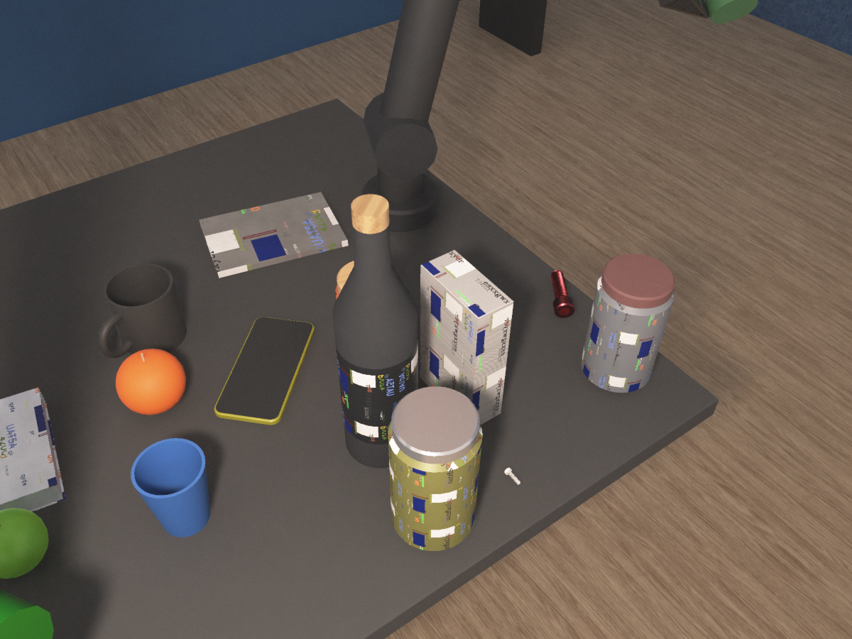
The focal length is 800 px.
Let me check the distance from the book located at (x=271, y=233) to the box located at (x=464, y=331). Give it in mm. 414
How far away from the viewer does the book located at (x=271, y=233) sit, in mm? 1075
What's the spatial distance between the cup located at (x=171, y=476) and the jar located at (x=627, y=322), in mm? 474
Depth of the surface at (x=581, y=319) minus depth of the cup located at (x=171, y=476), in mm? 212
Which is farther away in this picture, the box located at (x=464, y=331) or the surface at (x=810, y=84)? surface at (x=810, y=84)
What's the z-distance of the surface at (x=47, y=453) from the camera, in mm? 793
